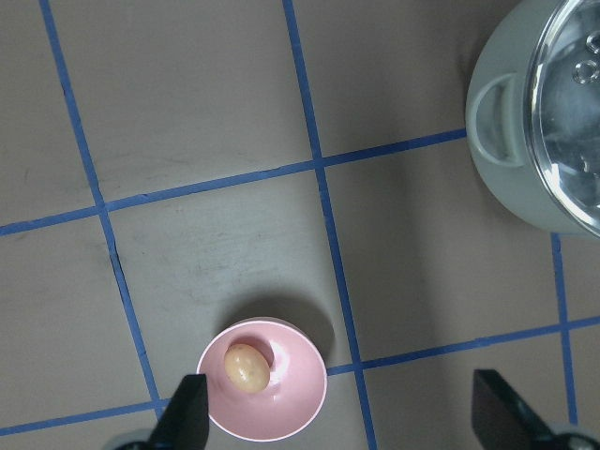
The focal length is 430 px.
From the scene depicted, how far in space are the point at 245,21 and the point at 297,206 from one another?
19.6 cm

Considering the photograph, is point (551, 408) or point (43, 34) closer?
point (43, 34)

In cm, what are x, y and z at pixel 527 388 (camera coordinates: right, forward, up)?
(26.1, 50.5, -19.2)

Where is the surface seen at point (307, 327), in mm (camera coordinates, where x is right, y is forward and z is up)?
(3, 494, -118)

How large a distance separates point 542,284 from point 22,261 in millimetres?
578

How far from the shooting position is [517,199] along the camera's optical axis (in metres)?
0.388

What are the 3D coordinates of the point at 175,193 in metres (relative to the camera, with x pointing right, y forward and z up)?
(-0.138, 0.467, 0.033)

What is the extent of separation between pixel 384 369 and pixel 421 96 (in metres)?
0.307

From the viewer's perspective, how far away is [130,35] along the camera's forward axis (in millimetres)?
439

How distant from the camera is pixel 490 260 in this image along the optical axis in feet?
1.571

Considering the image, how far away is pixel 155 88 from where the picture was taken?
448 millimetres

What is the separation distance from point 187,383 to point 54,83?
428mm

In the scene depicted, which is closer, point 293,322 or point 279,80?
point 279,80

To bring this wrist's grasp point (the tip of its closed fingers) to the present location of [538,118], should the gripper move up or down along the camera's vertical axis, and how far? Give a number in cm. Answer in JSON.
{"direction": "up", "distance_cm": 13.8}

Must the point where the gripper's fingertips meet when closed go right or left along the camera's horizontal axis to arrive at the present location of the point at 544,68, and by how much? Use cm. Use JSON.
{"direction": "right", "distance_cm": 16.6}

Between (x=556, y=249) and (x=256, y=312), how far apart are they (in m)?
0.340

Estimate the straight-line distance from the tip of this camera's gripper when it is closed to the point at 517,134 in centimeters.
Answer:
27.0

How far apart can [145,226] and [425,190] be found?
30.5 centimetres

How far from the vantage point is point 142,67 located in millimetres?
444

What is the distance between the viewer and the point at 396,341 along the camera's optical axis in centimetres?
49.6

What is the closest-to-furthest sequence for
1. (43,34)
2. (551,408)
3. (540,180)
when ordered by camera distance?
(540,180) → (43,34) → (551,408)

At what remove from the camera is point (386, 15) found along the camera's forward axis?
1.428 ft

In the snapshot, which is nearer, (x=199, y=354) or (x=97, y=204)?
(x=97, y=204)

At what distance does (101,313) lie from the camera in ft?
1.610

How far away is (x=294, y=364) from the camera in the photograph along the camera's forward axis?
0.487 metres

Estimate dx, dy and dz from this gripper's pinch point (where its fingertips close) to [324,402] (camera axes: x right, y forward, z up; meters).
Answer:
(0.012, 0.349, -0.151)

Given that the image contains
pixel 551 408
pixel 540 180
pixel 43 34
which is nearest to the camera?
pixel 540 180
